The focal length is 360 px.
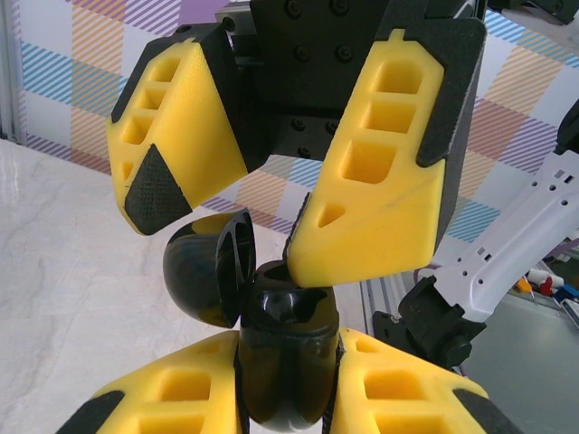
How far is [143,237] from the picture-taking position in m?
0.549

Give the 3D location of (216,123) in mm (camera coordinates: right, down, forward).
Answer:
(-25, -35, 131)

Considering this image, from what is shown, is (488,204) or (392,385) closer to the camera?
(392,385)

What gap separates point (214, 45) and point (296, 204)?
2.023 feet

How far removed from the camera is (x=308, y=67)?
13.0 centimetres

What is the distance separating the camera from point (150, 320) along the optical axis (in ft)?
1.422

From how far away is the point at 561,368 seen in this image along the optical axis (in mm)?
625

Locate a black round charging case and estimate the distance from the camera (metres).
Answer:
[288,363], 0.063 metres

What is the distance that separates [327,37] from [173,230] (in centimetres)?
51.6

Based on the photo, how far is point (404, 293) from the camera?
0.648 meters

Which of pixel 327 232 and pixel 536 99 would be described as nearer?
pixel 327 232

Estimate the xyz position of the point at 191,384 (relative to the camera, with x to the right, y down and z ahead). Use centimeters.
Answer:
(-1.8, 3.2, 6.7)

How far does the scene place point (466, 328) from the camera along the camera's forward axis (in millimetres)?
397

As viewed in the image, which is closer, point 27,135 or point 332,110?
point 332,110

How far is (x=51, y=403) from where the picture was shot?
32.6 cm

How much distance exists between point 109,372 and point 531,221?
0.461 metres

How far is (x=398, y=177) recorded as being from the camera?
73 mm

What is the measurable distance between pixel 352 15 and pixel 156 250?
1.608 ft
